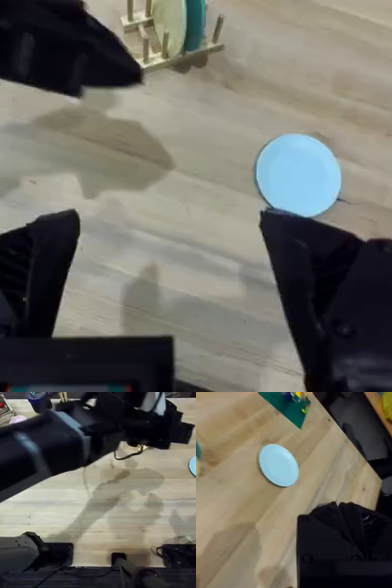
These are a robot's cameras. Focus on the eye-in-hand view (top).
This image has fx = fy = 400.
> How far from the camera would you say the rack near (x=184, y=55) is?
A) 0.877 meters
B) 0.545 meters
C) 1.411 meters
B
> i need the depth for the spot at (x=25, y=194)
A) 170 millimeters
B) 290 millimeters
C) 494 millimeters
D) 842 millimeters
C
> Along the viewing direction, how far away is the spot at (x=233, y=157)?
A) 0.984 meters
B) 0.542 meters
B
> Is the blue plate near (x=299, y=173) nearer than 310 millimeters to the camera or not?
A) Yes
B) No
B
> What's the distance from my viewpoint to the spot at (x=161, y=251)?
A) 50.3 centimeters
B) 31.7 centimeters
A
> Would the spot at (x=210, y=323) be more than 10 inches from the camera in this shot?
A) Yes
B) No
A
